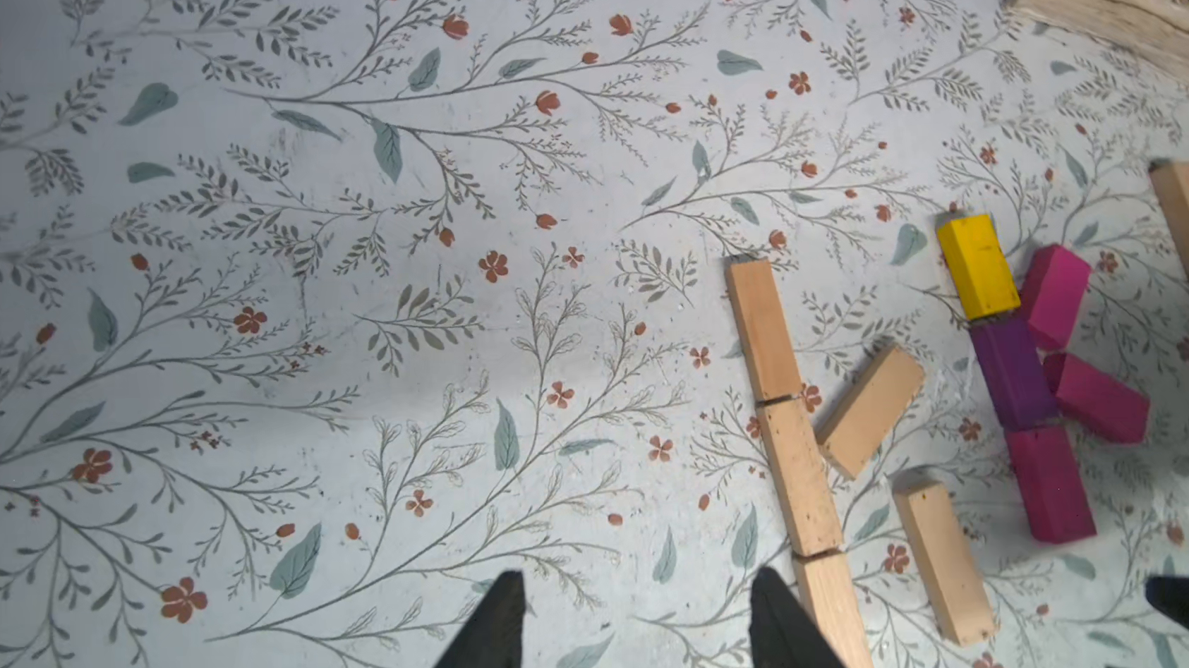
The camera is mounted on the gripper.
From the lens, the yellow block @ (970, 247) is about 29.7 cm away.
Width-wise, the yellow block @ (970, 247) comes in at 3.3 cm.
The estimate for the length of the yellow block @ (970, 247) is 6.0 cm.
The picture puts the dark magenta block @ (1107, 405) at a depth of 28.8 cm.
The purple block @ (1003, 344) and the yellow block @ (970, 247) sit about 5.9 cm from each other.
